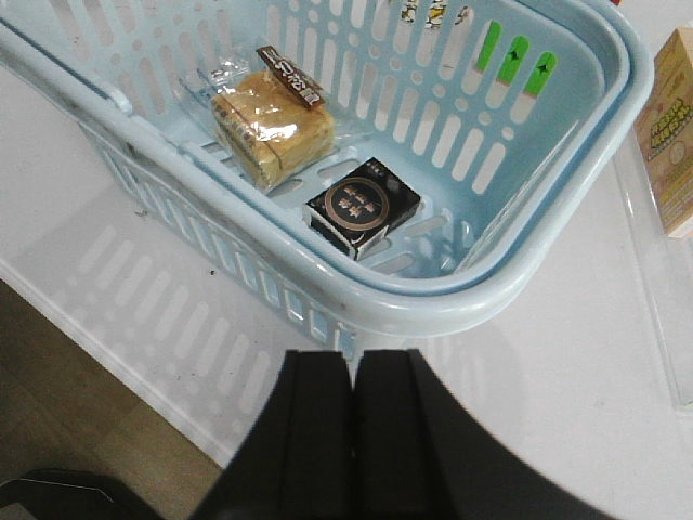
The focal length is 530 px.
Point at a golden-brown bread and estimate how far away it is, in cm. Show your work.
Pixel: (275, 135)
Endpoints: (246, 78), (300, 166)
Apparent span = √((300 - 246)² + (166 - 78)²) = 103 px
Real span ≈ 8.1 cm
Depth = focal length × real span / apparent span = 530 × 8.1 / 103 = 41.7 cm
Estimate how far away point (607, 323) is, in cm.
40.4
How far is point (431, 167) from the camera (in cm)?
43.0
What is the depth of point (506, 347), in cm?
38.7
